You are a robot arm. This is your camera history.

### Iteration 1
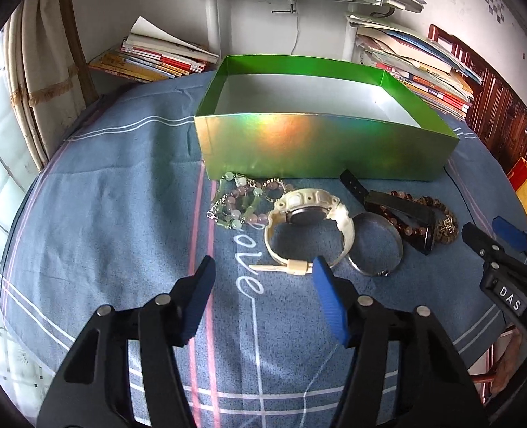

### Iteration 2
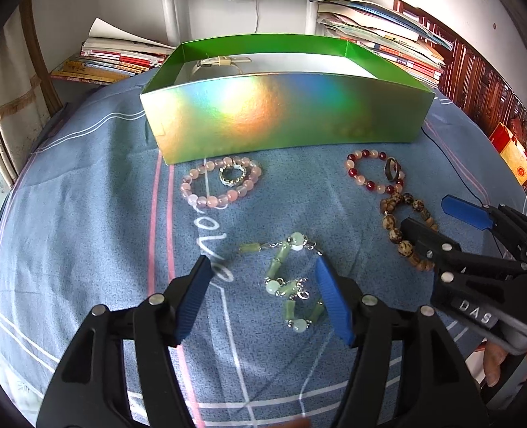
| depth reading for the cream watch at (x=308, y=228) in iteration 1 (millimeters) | 171 |
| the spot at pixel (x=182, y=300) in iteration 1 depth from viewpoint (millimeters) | 77 |
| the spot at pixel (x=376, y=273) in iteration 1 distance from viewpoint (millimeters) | 146 |
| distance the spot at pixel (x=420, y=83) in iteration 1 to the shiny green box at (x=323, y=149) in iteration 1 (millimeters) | 412 |
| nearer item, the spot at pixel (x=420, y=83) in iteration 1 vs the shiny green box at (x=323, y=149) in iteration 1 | shiny green box at (x=323, y=149) in iteration 1 |
